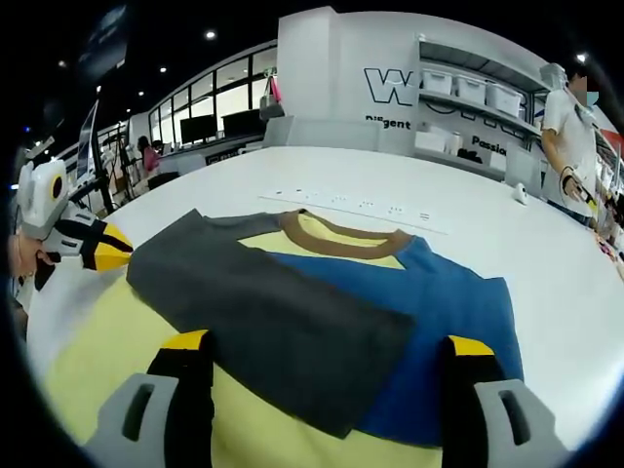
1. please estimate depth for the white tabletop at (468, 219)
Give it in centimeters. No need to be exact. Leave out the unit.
26
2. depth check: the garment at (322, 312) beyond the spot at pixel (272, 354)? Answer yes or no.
Yes.
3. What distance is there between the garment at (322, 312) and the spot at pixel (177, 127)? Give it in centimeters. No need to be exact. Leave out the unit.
590
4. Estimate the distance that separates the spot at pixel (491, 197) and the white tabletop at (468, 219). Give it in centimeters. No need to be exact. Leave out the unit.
25
